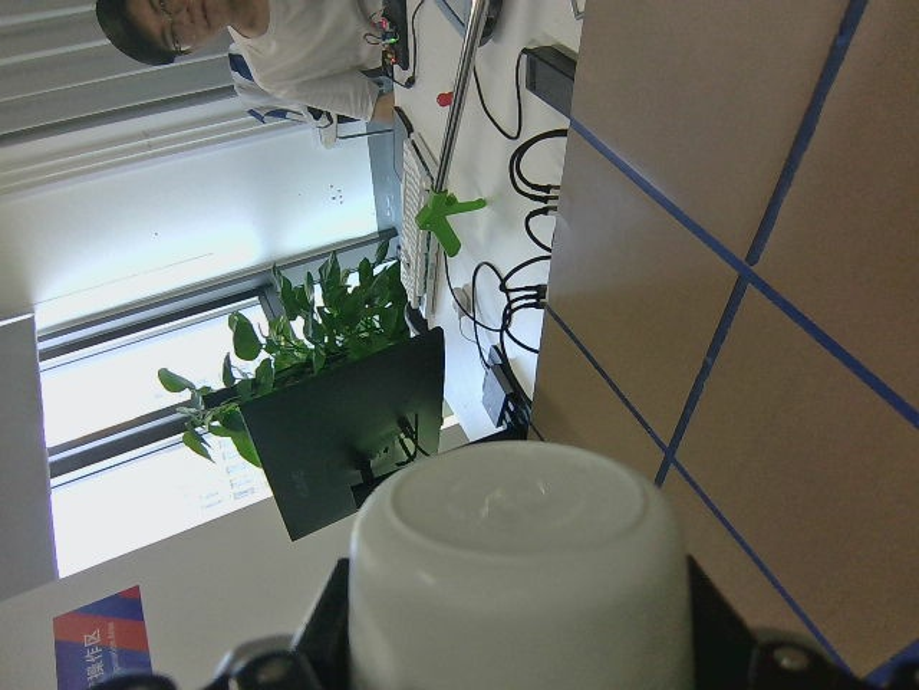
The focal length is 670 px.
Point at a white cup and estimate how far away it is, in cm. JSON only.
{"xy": [519, 564], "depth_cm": 12.1}
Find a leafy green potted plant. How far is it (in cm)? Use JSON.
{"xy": [342, 315], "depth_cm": 301.9}
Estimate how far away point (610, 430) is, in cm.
75.8
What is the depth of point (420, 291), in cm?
144.9
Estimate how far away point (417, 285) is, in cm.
145.4
